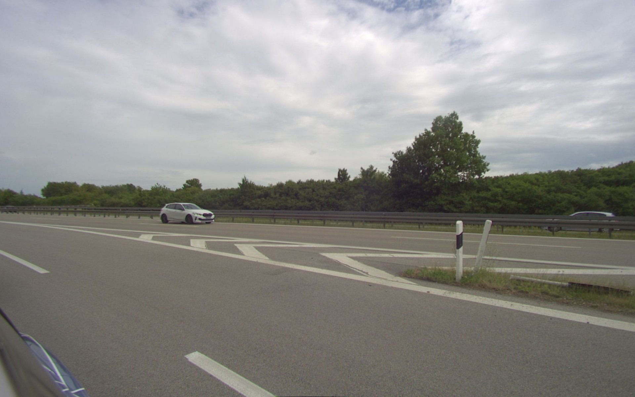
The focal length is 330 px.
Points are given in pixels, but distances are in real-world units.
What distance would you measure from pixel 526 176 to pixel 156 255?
118 ft

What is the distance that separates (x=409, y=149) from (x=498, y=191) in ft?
34.3

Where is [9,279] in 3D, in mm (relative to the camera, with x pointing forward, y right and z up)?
(6492, -5964, -1561)

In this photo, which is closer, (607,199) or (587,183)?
(607,199)

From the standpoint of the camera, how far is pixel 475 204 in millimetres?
34658

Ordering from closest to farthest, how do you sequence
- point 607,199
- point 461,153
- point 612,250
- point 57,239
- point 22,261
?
point 22,261 → point 612,250 → point 57,239 → point 607,199 → point 461,153

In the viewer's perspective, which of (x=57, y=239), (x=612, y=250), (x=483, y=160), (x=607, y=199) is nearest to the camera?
(x=612, y=250)

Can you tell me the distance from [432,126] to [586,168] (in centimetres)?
1554

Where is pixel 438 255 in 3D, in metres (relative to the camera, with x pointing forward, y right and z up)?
(8.68, 3.30, -1.50)

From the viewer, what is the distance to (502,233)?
15743 millimetres

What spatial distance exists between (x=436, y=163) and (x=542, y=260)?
28.9 m

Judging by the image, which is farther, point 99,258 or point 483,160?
point 483,160

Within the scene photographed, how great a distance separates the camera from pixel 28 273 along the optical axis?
6.88 metres

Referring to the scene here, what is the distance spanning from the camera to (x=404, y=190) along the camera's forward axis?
4274cm

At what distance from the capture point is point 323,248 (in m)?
10.4

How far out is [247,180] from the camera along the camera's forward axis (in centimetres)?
5103

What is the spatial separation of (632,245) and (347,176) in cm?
3596

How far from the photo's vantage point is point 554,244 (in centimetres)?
1132

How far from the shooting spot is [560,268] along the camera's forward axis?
7.05 m

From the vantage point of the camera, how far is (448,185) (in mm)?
37088

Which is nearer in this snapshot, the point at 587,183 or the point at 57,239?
the point at 57,239

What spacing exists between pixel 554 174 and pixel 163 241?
37.1 m

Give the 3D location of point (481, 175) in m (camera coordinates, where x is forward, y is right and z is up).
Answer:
(37.06, 18.94, 2.40)
